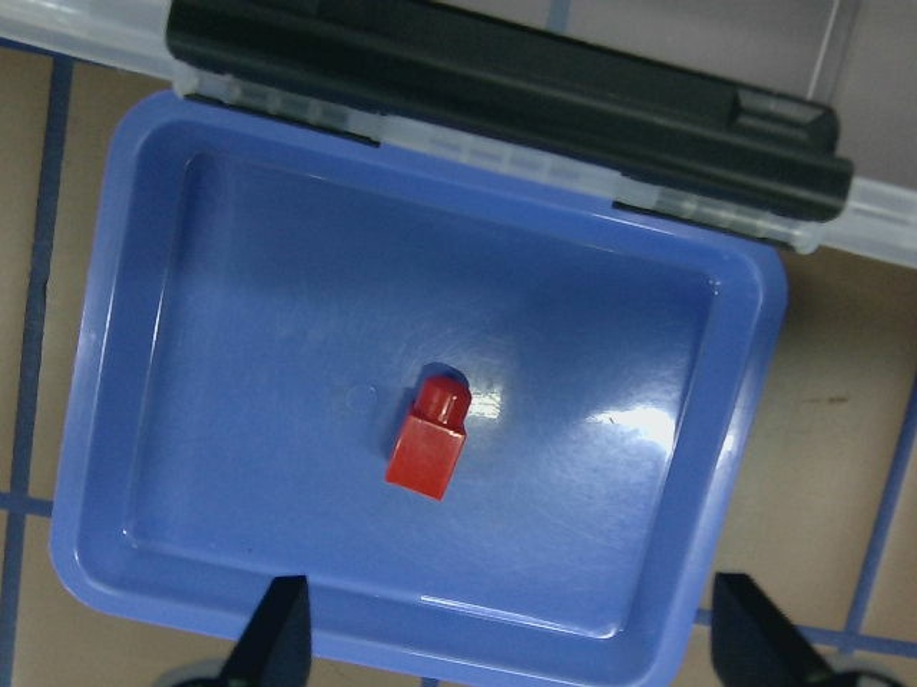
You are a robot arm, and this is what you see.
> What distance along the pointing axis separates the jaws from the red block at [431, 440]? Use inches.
6.8 inches from the fingertips.
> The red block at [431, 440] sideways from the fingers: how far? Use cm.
2.8 centimeters left or so.
